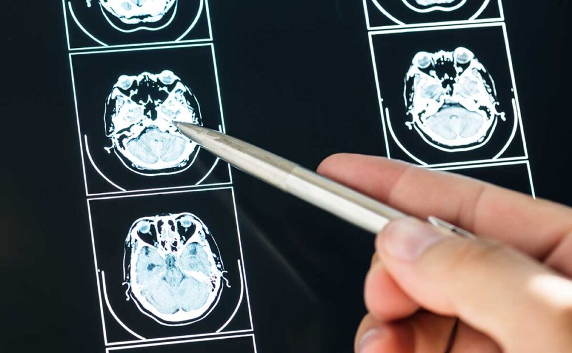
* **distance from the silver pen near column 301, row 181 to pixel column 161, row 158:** 6.9 cm
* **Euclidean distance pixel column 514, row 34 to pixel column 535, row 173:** 5.8 cm
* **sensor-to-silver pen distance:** 35.5 cm
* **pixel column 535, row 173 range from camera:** 40.8 cm
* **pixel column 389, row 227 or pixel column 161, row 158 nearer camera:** pixel column 389, row 227
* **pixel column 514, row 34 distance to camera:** 42.3 cm
